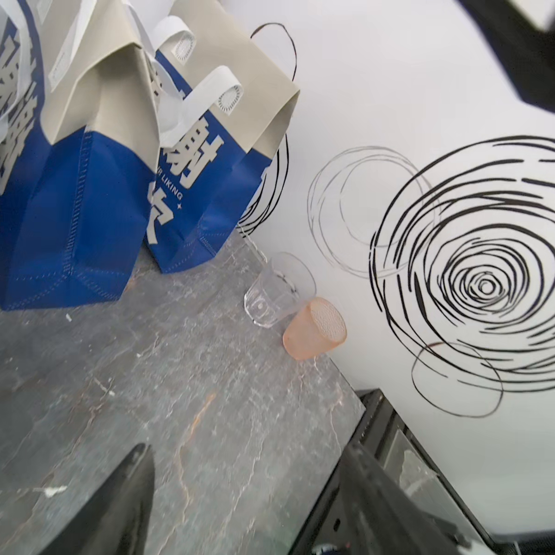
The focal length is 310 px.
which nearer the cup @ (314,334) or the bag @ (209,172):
bag
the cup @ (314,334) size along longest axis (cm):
10
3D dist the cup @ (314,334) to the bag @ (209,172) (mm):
248
